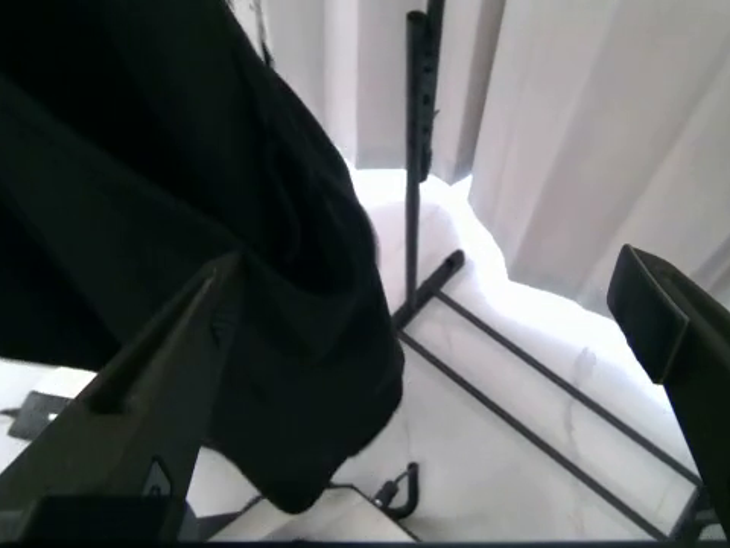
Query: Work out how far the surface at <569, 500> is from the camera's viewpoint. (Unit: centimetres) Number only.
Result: 94.8
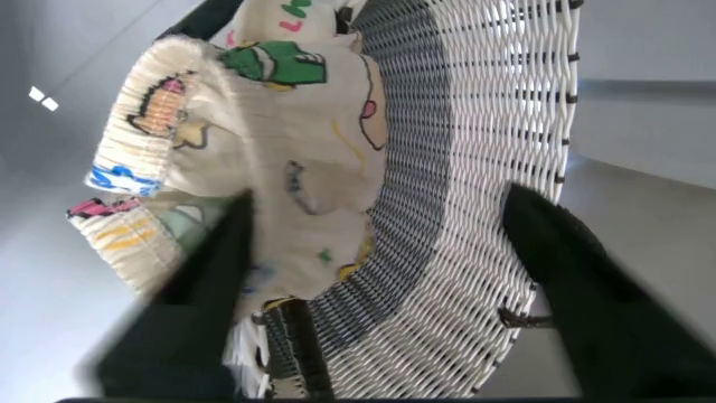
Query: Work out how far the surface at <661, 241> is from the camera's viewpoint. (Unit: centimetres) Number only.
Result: 85.6
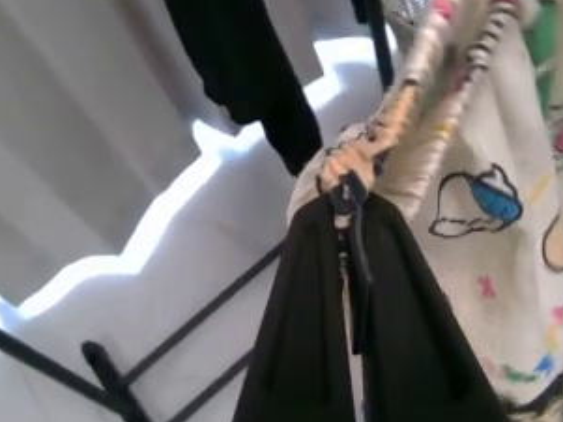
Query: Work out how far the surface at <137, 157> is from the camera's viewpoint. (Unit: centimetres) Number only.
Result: 123.6
